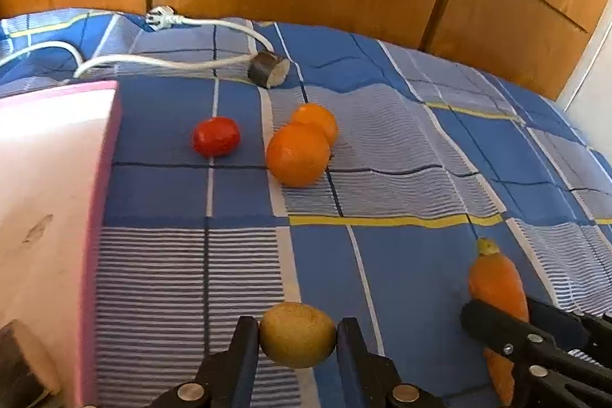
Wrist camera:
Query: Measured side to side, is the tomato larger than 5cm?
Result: no
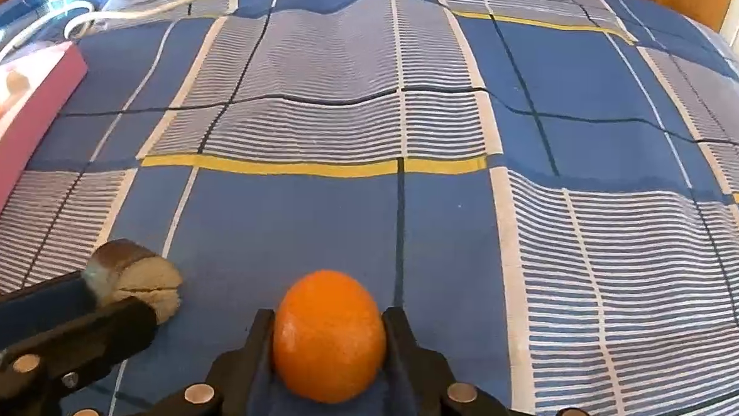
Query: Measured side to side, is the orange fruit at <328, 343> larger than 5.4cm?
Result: no
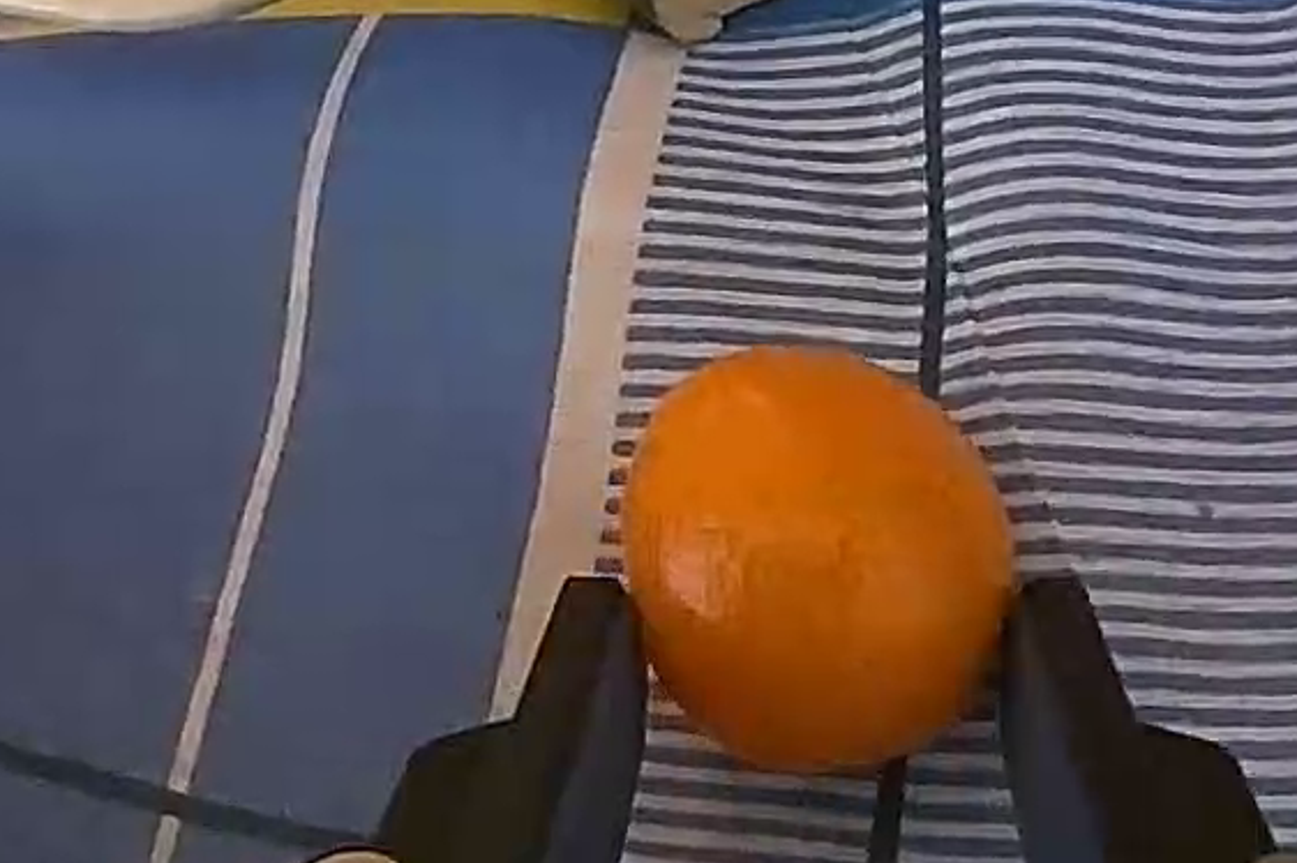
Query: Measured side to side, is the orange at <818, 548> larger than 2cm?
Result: yes
